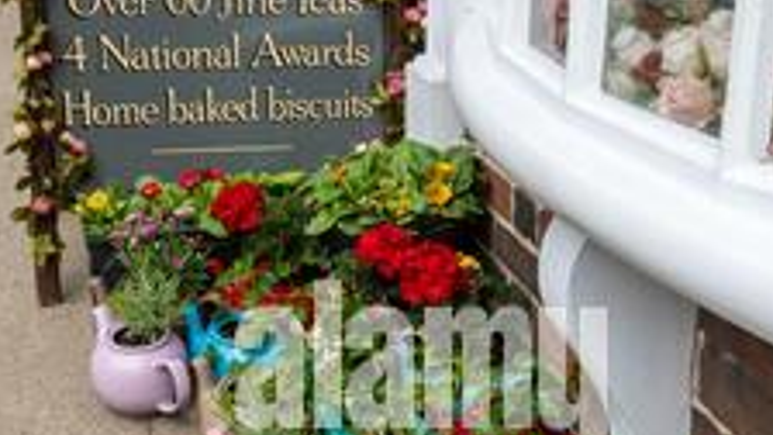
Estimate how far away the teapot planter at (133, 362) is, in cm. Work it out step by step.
Opposite edges: (108, 308), (108, 410)
True size ≈ 25.1 cm
Apparent size = 410 - 308 = 102 px
Focal length ≈ 1350 px
Distance = focal length · true size / apparent size = 1350 · 25.1 / 102 = 332.2 cm
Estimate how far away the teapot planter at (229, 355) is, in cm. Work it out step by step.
Opposite edges: (183, 315), (275, 358)
True size ≈ 24.4 cm
Apparent size = √((275 - 183)² + (358 - 315)²) = 102 px
Distance = focal length · true size / apparent size = 1350 · 24.4 / 102 = 322.9 cm
